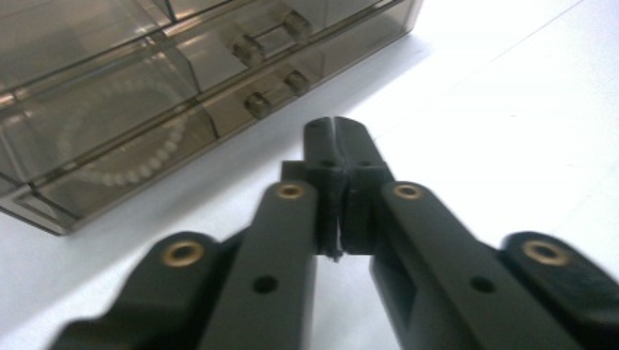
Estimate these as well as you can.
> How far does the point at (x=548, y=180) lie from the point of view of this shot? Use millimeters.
168 millimeters
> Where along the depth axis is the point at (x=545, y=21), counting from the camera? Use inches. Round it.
9 inches
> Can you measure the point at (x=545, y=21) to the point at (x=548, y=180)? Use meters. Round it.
0.14 meters
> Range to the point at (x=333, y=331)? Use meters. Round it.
0.13 meters
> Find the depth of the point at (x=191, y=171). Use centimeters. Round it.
16 centimeters
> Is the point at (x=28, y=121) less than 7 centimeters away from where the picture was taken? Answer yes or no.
no
